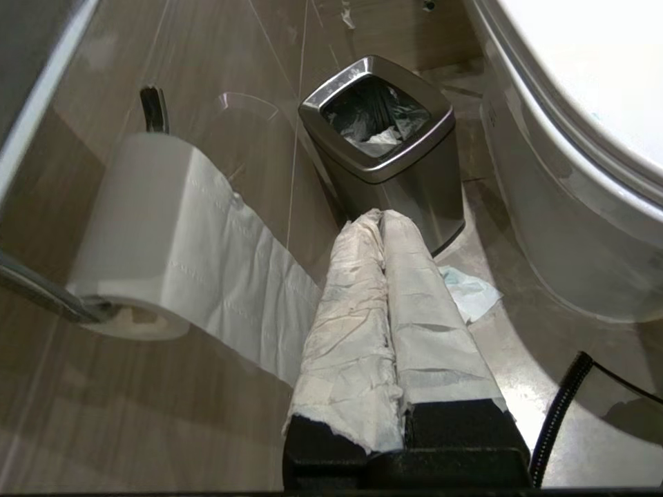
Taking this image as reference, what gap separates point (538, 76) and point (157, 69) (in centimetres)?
34.7

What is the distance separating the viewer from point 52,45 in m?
0.15

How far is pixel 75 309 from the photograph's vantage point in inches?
7.45

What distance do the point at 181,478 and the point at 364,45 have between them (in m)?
1.00

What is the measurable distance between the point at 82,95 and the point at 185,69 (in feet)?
0.44

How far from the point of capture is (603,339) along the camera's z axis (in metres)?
0.69

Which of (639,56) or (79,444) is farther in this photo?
(639,56)

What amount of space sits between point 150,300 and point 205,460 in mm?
228

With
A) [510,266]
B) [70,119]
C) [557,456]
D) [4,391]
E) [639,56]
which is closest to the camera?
[4,391]

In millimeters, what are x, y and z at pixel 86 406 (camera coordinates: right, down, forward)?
(-147, 95, 266)

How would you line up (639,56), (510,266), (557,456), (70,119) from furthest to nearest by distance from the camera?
(510,266)
(557,456)
(639,56)
(70,119)

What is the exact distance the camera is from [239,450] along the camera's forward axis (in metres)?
0.43

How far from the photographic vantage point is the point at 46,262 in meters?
0.25

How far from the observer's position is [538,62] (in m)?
0.42

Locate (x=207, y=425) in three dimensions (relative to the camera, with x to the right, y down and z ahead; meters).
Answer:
(-0.107, 0.153, 0.381)

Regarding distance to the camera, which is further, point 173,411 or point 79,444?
point 173,411

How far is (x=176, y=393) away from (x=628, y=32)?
1.629 ft

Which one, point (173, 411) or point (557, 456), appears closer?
point (173, 411)

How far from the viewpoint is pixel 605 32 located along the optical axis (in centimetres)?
40.3

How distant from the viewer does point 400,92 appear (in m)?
0.71

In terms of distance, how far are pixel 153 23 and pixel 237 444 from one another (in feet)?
1.26

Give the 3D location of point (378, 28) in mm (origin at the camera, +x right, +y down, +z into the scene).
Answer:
(108, -503, 1025)

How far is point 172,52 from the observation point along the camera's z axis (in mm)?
394
